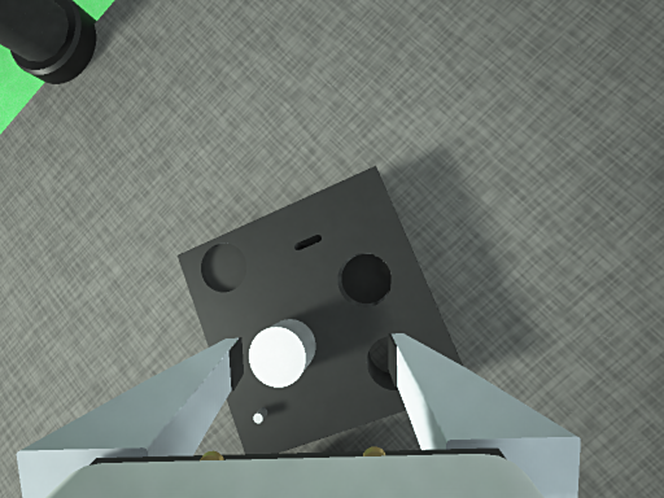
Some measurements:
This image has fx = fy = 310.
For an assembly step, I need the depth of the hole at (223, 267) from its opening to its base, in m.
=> 0.005
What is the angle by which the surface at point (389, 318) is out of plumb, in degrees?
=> 90
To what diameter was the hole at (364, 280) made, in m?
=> 0.041
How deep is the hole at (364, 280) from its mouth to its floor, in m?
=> 0.023
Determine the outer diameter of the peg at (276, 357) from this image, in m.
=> 0.040
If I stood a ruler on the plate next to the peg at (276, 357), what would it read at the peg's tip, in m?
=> 0.031
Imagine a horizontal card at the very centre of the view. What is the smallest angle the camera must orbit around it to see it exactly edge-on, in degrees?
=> 80
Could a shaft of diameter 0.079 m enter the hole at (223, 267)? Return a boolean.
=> false
